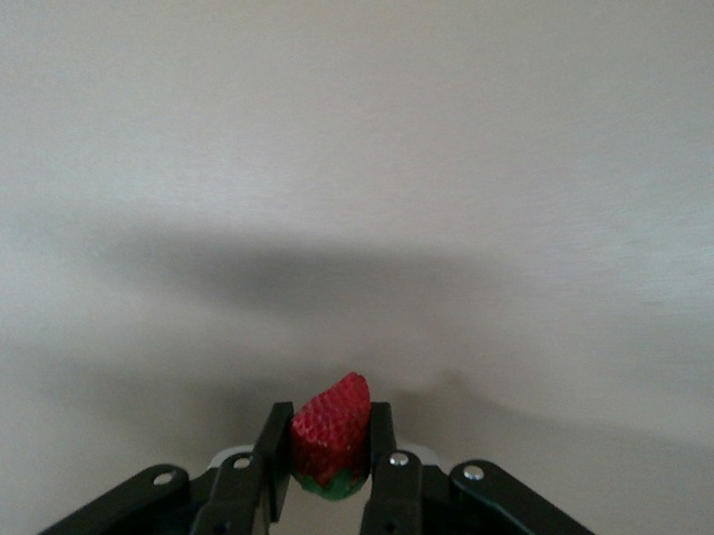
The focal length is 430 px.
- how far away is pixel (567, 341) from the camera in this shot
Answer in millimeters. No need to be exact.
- Close to 178 millimeters.
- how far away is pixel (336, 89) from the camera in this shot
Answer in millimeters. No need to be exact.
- Close to 206 millimeters.
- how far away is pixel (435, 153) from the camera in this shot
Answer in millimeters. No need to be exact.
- Close to 193 millimeters.
